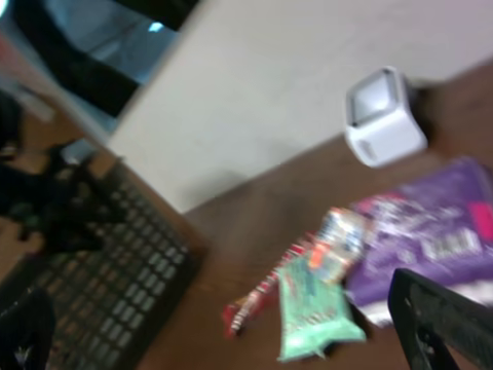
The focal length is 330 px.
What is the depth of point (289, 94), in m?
0.666
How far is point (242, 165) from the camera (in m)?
0.875
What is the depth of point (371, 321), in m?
0.312
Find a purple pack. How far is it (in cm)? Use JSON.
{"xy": [446, 242], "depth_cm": 24.5}
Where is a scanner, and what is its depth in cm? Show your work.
Pixel: (384, 118)
Edges: (345, 129), (410, 107)
Size in the image = sqrt((410 - 345)^2 + (129 - 107)^2) = 69 px
Physical size: about 8.9 cm
Depth = focal length * physical size / size in the image = 330 * 8.9 / 69 = 42.6 cm
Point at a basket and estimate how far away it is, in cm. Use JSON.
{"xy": [122, 298], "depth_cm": 60.7}
